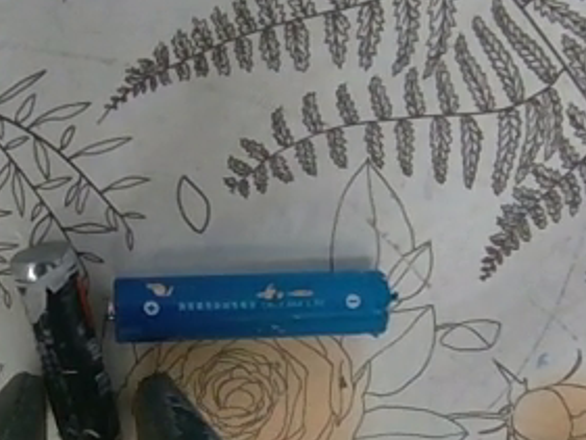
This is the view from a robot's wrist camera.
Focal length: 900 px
Operator: pixel (x=459, y=353) further from lens than pixel (x=186, y=301)
Return a boolean.
Robot: true
Operator: From this vantage point, how far off is pixel (x=549, y=15)? Tell me briefly.
Robot: Somewhere near 148 mm.
Operator: Estimate the camera's range to pixel (x=157, y=313). Tell me briefly.
Robot: That's 135 mm.
Operator: Report the point-to-point distance between pixel (x=230, y=46) and pixel (x=109, y=180). Tell me briefly.
Robot: approx 27 mm
